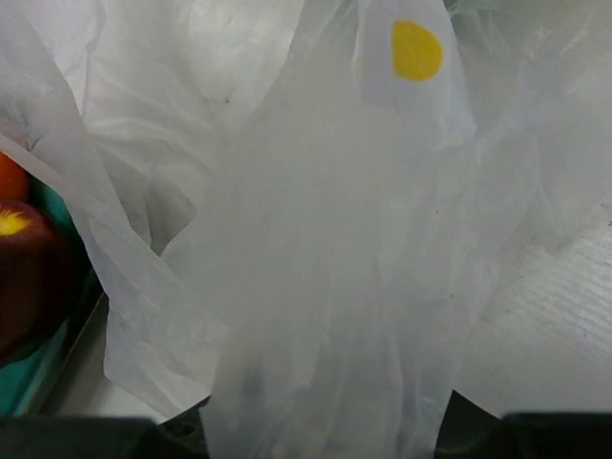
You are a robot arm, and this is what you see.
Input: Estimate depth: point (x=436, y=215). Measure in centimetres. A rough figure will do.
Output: 19 cm.
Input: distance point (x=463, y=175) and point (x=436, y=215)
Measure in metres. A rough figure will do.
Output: 0.02 m.
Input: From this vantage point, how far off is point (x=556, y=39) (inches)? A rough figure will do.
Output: 7 in.
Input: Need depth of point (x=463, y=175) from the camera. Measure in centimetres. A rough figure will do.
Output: 19 cm.
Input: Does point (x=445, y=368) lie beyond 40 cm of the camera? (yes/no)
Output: No.
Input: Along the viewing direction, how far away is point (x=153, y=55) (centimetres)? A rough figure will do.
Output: 30 cm.
